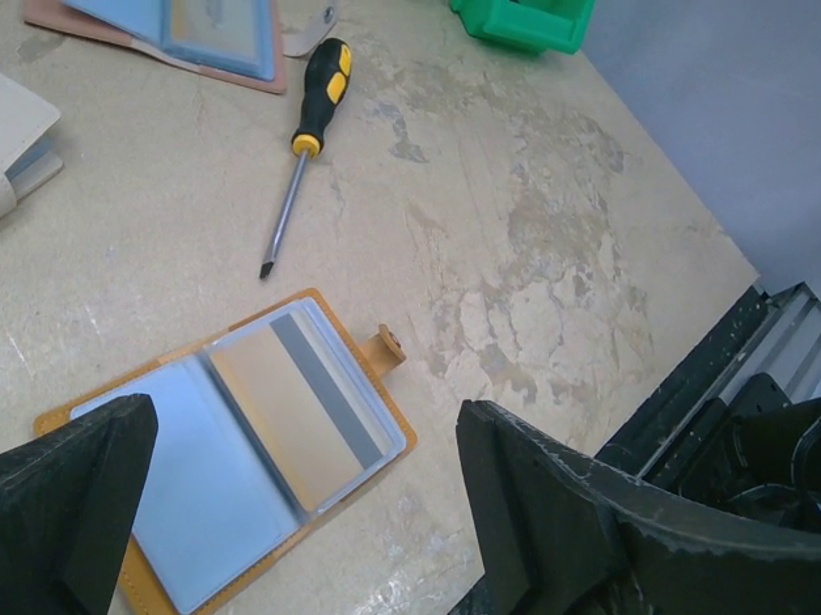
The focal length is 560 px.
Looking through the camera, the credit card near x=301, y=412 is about twenty-seven centimetres away.
